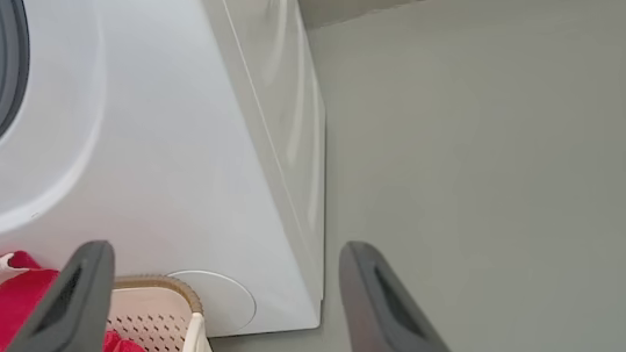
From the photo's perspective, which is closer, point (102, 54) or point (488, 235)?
point (102, 54)

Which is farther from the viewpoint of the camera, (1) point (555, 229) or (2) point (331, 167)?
(2) point (331, 167)

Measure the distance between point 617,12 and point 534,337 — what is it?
60.9 centimetres

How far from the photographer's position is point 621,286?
0.572 metres

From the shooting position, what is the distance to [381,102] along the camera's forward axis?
91.0 centimetres

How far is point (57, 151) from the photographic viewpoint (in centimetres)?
46.3

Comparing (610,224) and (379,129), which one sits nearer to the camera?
(610,224)

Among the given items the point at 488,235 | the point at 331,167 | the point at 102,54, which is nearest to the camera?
the point at 102,54

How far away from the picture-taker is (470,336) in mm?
566

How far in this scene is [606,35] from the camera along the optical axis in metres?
0.897

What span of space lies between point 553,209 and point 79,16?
526 mm

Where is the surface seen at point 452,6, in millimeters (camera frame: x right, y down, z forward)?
(248, -310, 1088)

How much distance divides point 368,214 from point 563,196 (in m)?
0.210

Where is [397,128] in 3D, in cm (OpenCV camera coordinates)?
(11.7, -6.8, 84.8)

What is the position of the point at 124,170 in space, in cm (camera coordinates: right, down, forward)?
(-15.7, -0.4, 45.5)

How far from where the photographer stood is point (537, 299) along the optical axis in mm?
581

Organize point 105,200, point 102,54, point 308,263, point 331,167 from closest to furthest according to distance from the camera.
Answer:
point 102,54 → point 105,200 → point 308,263 → point 331,167

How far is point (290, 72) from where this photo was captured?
2.126 ft

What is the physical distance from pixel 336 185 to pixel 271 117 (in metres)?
0.281

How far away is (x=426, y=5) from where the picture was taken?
112.4cm

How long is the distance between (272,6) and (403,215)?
0.292m

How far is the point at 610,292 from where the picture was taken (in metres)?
0.570

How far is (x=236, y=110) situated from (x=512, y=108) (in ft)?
1.683
